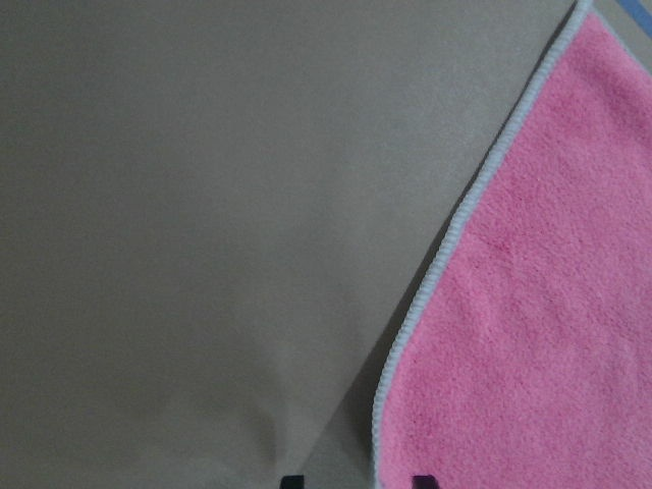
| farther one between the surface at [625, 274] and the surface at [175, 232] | The surface at [625, 274]. |
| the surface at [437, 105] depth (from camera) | 197 mm. |
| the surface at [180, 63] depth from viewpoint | 163 mm. |
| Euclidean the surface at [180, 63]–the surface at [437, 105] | 102 mm. |
